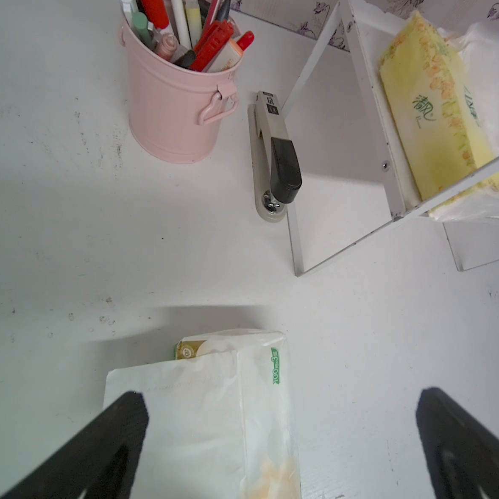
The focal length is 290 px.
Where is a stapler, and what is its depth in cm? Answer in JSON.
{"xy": [277, 171], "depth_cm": 29.1}
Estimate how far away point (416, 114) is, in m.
0.19
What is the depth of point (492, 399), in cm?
38.6
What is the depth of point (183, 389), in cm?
20.3
